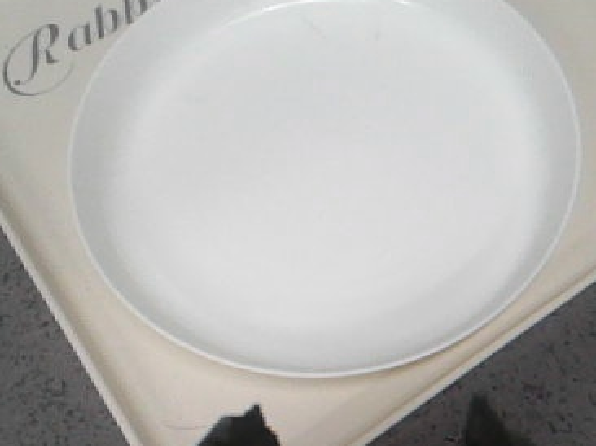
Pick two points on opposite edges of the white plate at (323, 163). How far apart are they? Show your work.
Physical size ≈ 18.4 cm
Edges: (70, 161), (578, 161)
Size in the image = 578 − 70 = 508 px
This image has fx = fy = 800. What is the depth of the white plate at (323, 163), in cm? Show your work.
Distance from the camera = focal length × physical size / size in the image = 800 × 18.4 / 508 = 29.0 cm
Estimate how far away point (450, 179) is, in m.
0.303
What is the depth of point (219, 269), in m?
0.290
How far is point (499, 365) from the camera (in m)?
0.276
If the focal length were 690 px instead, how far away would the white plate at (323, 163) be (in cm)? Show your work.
Distance from the camera = focal length × physical size / size in the image = 690 × 18.4 / 508 = 25.0 cm
